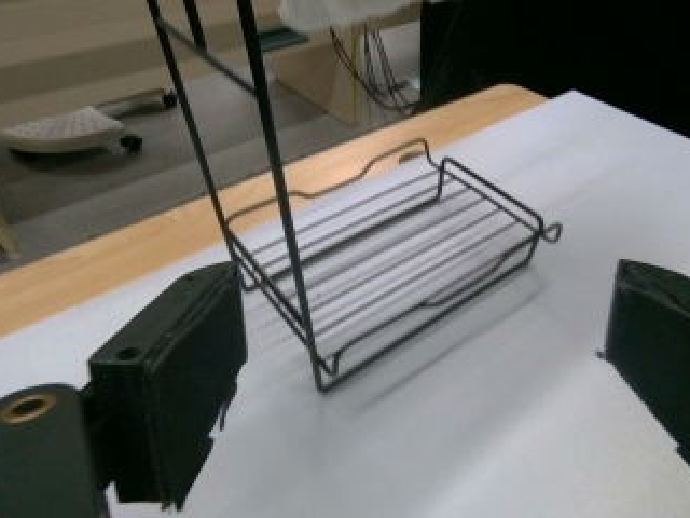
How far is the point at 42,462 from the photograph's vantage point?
51 millimetres

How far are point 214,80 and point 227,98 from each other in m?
0.194

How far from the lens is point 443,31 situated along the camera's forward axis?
1356 mm

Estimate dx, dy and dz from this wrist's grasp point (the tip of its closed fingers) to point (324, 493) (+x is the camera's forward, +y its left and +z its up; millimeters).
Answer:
(134, 28, -116)

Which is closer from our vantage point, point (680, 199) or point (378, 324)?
point (378, 324)

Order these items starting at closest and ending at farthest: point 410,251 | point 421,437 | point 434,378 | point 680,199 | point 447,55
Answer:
point 421,437 < point 434,378 < point 410,251 < point 680,199 < point 447,55

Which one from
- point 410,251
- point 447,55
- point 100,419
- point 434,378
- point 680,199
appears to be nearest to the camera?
point 100,419

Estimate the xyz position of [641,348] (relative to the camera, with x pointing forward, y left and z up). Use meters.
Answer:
(0.077, -0.051, -0.016)

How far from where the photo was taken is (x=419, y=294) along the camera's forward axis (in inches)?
13.64

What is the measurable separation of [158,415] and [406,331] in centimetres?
26.7

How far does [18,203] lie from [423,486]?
1661 mm

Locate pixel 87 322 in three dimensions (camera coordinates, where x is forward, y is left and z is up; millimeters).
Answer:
(336, 178, -44)

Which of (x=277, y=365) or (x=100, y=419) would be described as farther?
(x=277, y=365)

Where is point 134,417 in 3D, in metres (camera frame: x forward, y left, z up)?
(0.065, 0.028, -0.021)

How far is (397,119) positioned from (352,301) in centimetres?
153.2

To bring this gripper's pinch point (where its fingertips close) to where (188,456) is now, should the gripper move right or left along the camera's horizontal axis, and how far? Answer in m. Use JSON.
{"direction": "left", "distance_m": 0.041}

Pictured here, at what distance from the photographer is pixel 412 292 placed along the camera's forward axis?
348 mm

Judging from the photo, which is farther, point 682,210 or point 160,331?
point 682,210

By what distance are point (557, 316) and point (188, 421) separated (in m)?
0.308

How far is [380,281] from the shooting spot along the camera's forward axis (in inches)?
14.08

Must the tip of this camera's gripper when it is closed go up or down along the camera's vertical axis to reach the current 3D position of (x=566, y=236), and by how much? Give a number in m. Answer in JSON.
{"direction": "up", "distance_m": 0.027}

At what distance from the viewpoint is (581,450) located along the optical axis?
25.6 cm

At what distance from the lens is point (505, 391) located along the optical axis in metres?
0.285

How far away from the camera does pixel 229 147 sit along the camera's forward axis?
67.00 inches

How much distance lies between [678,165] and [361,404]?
0.421 meters

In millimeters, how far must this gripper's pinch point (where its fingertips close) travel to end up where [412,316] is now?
224

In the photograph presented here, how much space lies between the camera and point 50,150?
1.577 m
